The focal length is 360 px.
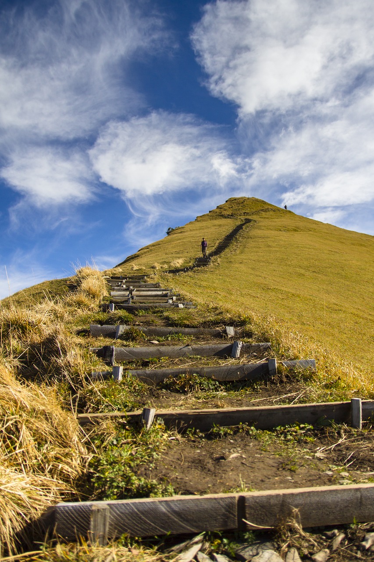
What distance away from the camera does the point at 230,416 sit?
3891 mm

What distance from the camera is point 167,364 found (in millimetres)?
5523

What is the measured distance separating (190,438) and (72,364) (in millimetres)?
1965

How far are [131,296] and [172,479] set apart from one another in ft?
27.4

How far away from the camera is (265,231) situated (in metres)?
41.3

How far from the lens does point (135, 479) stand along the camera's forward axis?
288 centimetres

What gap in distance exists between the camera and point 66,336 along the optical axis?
579 cm

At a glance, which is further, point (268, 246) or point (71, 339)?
point (268, 246)

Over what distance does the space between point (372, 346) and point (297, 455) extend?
9259 millimetres

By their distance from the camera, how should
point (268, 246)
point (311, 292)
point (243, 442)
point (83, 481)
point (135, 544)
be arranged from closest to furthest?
point (135, 544) → point (83, 481) → point (243, 442) → point (311, 292) → point (268, 246)

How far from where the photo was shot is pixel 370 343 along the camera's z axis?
11695 millimetres

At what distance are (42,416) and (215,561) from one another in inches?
78.1

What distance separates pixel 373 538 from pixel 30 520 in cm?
237

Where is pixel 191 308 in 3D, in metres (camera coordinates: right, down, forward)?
(0.12, 0.71, 9.27)

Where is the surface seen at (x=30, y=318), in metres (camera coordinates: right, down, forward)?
(-2.87, 0.68, 6.67)

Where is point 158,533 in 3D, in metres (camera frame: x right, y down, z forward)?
(-0.20, 1.73, 2.50)

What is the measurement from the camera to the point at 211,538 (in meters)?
2.55

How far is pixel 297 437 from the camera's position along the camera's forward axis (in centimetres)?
377

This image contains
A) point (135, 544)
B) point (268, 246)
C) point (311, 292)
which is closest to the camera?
point (135, 544)

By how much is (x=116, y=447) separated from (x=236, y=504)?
49.7 inches

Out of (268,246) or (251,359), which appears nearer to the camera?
(251,359)

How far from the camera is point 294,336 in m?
6.78

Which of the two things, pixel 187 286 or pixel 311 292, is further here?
pixel 311 292
